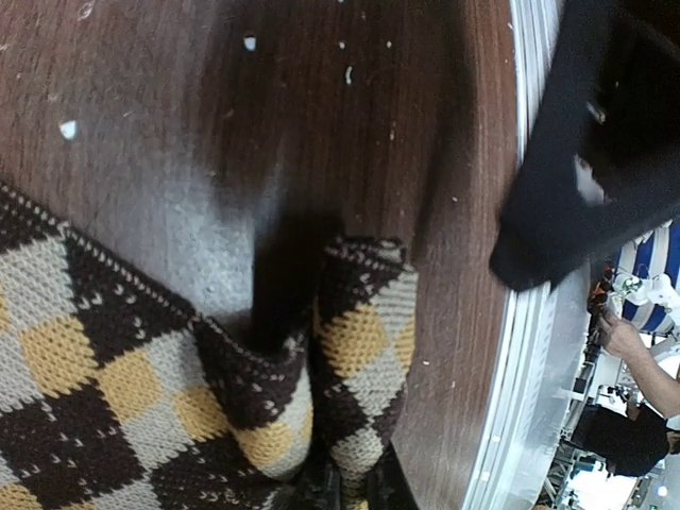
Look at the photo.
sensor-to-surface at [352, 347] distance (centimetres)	7
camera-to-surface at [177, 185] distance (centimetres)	6
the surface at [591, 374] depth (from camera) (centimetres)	60
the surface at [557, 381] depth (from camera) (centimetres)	38
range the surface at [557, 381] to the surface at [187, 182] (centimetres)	46
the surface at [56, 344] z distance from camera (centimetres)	4
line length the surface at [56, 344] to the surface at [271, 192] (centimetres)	5
